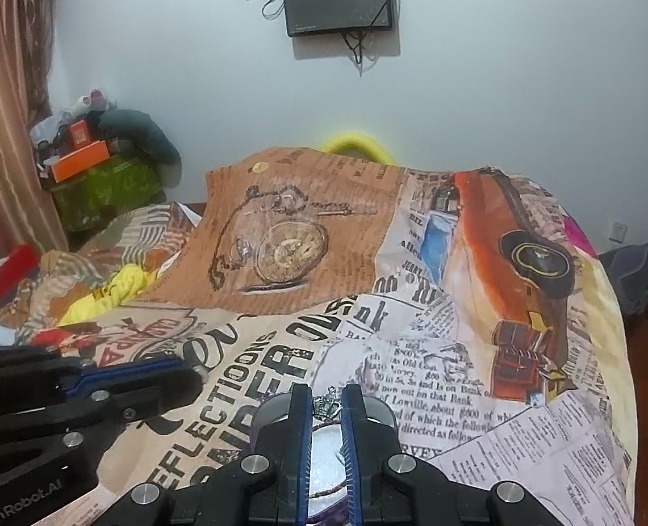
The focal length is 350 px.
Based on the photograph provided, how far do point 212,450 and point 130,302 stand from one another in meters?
0.409

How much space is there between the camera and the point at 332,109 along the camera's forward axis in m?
1.331

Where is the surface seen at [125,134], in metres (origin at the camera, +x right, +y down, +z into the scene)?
(-0.896, -0.621, 1.352)

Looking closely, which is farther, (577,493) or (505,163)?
(505,163)

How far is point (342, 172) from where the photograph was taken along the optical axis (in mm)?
741

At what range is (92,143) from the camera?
123.7 cm

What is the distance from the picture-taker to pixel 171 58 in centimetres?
134.5

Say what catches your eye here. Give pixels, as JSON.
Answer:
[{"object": "heart-shaped tin", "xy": [380, 410]}, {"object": "small silver crown-shaped charm", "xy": [324, 407]}]

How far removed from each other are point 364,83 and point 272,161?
2.528ft

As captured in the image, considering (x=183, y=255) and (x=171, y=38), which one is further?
(x=171, y=38)

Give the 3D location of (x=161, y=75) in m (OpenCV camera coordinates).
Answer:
(-0.773, -0.939, 1.404)

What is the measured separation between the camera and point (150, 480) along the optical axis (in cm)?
19.5

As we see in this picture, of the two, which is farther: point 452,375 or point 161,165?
point 161,165

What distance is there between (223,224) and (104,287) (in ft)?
0.897

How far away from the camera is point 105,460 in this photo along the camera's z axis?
222mm

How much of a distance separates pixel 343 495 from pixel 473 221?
0.565 metres

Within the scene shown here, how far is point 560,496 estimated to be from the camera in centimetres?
15.9

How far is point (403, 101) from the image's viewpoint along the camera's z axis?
1.229 metres
